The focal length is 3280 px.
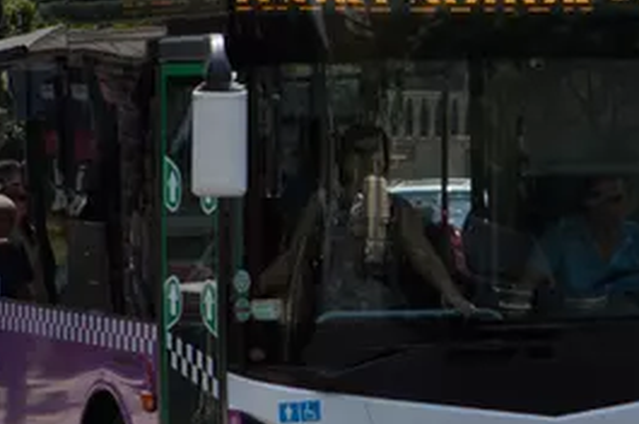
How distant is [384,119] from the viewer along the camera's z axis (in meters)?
12.5

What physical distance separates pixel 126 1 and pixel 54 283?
1.56 m

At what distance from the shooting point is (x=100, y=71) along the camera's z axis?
13.9 metres

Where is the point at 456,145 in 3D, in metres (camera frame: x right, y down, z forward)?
(0.52, -0.25, 12.54)

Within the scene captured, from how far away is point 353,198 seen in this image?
1238 centimetres

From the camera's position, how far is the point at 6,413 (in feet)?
50.0

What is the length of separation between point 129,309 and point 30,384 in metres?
1.52

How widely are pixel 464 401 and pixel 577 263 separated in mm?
719

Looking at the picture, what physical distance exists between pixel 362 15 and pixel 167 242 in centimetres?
126

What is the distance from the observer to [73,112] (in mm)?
14226

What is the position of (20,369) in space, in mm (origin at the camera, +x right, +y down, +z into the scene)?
(-1369, 723, 14983)

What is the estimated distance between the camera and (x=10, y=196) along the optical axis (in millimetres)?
15085

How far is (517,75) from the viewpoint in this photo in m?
12.7

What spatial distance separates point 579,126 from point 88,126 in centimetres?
237

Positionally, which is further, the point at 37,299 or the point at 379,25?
the point at 37,299

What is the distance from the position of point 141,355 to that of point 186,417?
1.74 ft

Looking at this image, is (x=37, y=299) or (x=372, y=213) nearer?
(x=372, y=213)

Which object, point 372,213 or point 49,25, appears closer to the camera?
point 372,213

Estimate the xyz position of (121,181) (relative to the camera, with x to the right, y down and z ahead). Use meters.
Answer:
(-0.82, -0.12, 13.57)

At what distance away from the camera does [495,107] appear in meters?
12.6

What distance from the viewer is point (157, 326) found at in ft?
42.9
